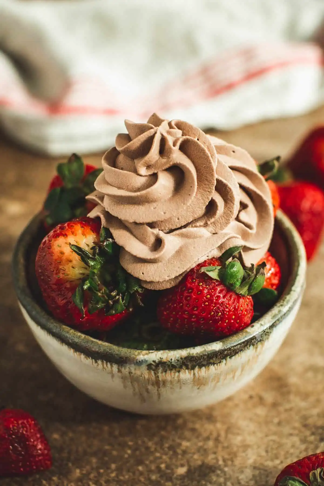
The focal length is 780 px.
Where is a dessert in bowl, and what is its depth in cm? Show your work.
Location: (164, 272)
Edge pixels: (83, 389), (246, 153)
Size in pixels = √((246 - 83)² + (389 - 153)²) = 287 px
True size ≈ 11.7 cm
Distance from the camera = focal length · true size / size in pixels = 780 · 11.7 / 287 = 31.8 cm
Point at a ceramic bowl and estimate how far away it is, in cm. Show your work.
Location: (164, 367)
Edge pixels: (42, 347), (285, 335)
Size in pixels = √((285 - 42)² + (347 - 335)²) = 243 px
True size ≈ 9.7 cm
Distance from the camera = focal length · true size / size in pixels = 780 · 9.7 / 243 = 31.1 cm
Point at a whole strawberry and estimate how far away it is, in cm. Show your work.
Location: (84, 276)
Edge pixels: (57, 226), (112, 326)
Size in pixels = √((112 - 57)² + (326 - 226)²) = 114 px
True size ≈ 4.6 cm
Distance from the camera = focal length · true size / size in pixels = 780 · 4.6 / 114 = 31.5 cm
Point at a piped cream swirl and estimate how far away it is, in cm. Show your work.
Location: (179, 199)
Edge pixels: (96, 179), (273, 224)
Size in pixels = √((273 - 96)² + (224 - 179)²) = 183 px
True size ≈ 7.6 cm
Distance from the camera = focal length · true size / size in pixels = 780 · 7.6 / 183 = 32.4 cm
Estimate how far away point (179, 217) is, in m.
0.321
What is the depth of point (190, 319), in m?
0.310
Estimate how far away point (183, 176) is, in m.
0.329
